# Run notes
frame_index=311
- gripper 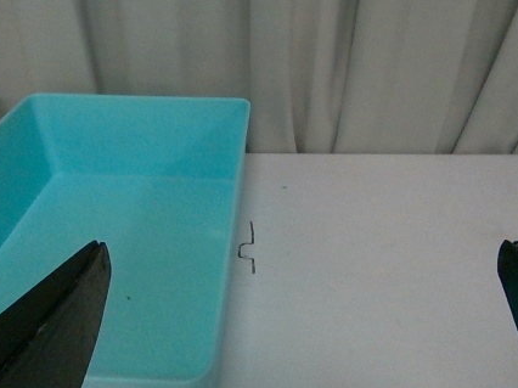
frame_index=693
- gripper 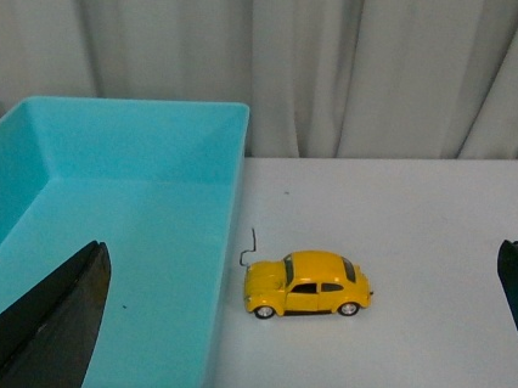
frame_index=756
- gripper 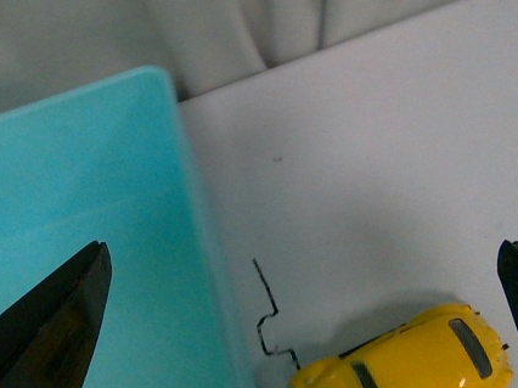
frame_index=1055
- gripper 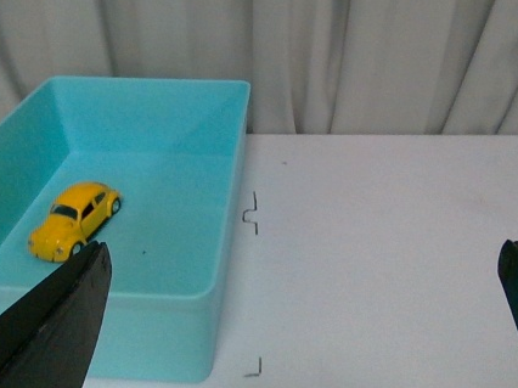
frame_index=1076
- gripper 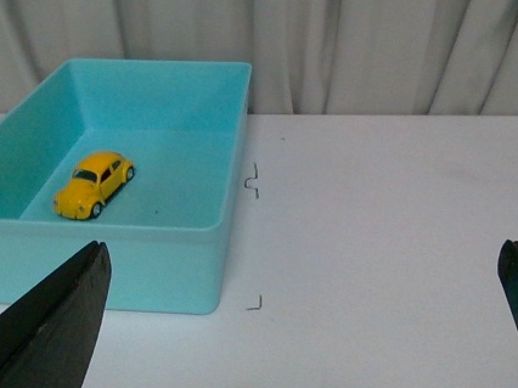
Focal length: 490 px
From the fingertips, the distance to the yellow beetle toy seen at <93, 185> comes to 41.4 cm.
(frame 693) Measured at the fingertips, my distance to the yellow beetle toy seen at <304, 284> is 30.1 cm.
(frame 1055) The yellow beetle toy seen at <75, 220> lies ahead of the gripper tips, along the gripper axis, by 26.2 cm.
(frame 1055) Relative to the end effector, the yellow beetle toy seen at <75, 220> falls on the left.
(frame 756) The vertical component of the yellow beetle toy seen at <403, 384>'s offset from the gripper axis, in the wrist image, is 12.2 cm down.
